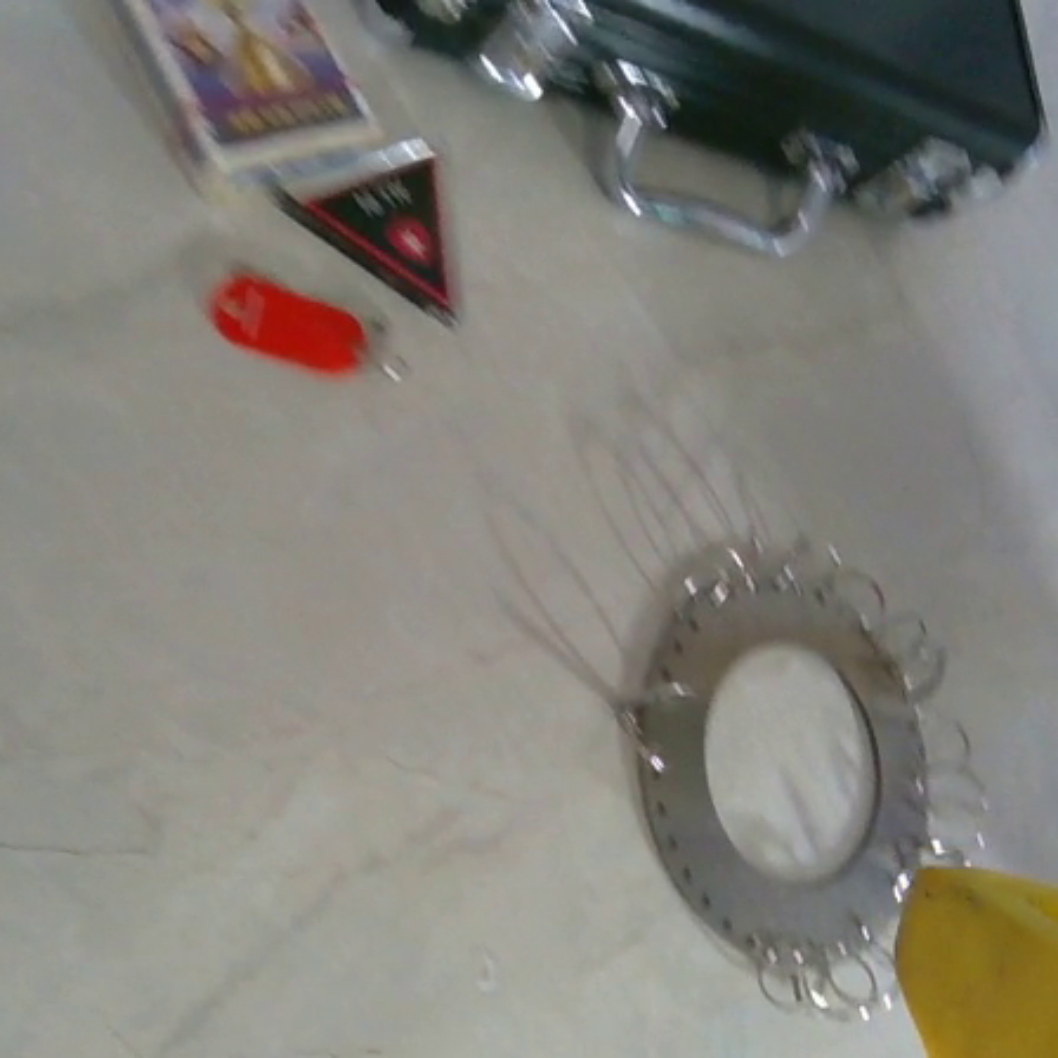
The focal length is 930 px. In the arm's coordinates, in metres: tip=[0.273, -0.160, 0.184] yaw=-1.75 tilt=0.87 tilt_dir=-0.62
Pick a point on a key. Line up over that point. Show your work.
Key: pixel (284, 322)
Where the gripper would land: (132, 886)
Gap right in the image: about 0.029 m
Gap up in the image: about 0.162 m
Image right, in the arm's axes = (cos(yaw), sin(yaw)) = (cos(-1.75), sin(-1.75)) = (-0.178, -0.984)
Image up, in the arm's axes = (-sin(yaw), cos(yaw)) = (0.984, -0.178)
Move = gap right * image right + gap up * image up = 0.029 * (-0.178, -0.984) + 0.162 * (0.984, -0.178) = (0.154, -0.057) m
New position = tip + move = (0.273, -0.160) + (0.154, -0.057) = (0.427, -0.217) m
Length of the move = sqrt(0.154^2 + (-0.057)^2) = 0.164 m
Lined up to begin with (within 0.02 m)? 0.164 >= 0.02, so no
